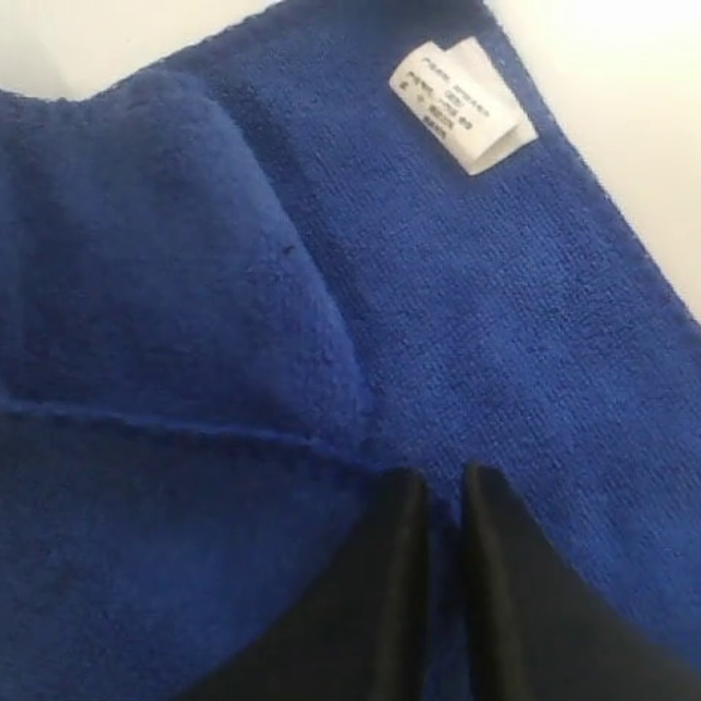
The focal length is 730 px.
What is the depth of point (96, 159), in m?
0.137
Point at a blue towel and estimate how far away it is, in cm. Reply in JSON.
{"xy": [244, 298], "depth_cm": 12.7}
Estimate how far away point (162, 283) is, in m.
0.129
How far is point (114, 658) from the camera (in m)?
0.110
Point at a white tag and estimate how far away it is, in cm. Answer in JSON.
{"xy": [480, 123], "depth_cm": 13.8}
